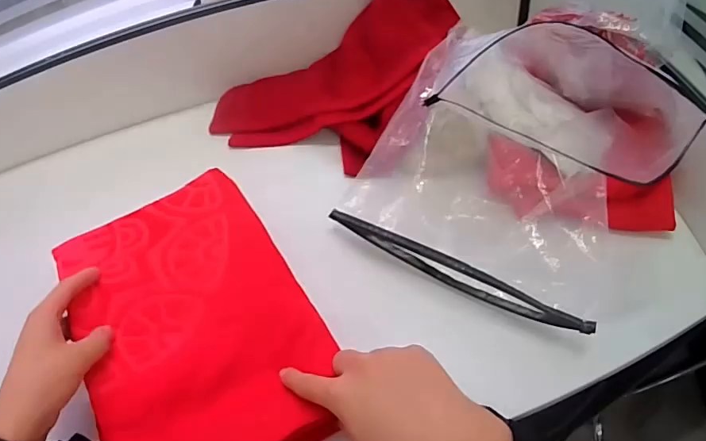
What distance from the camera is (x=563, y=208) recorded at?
1.503 feet

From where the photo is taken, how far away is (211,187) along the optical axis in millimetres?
481

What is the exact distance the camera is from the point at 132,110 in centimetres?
73.3

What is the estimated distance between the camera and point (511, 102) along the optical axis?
513 millimetres

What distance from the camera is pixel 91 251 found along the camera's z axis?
1.377ft

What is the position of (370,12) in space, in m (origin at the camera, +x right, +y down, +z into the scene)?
(0.035, -0.261, 0.582)

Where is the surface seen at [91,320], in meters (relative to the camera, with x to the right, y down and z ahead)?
(-0.218, 0.084, 0.362)

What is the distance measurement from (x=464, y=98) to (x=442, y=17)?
15.7 cm

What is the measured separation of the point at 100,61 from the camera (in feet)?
2.27

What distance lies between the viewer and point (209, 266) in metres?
0.42

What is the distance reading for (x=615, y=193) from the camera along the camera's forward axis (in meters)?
0.46

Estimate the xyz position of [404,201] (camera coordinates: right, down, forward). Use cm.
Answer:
(5.2, -1.9, 48.5)

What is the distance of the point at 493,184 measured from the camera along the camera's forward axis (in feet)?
1.60
